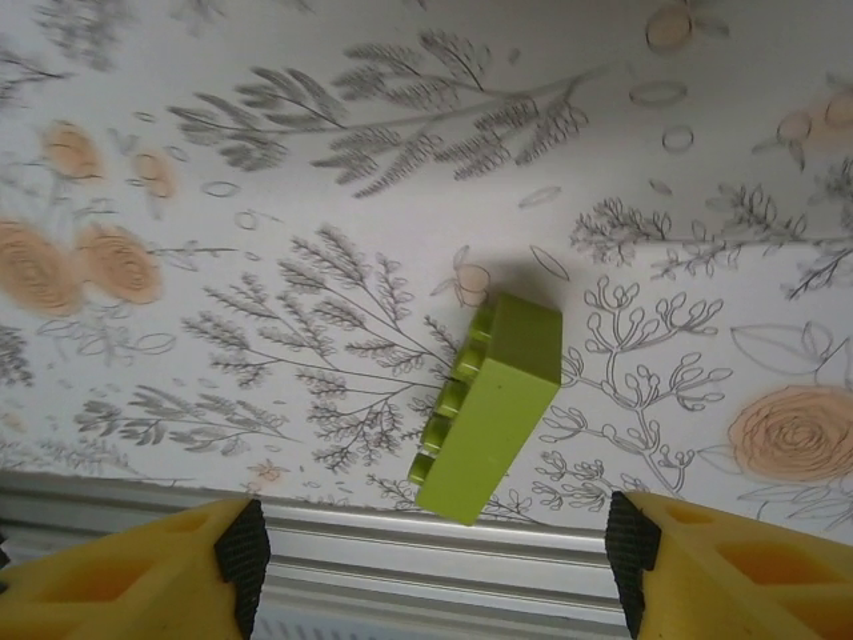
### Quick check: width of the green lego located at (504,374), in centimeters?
~2.6 cm

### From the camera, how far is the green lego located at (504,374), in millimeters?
~124 mm

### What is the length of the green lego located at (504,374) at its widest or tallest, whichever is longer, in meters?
~0.070 m

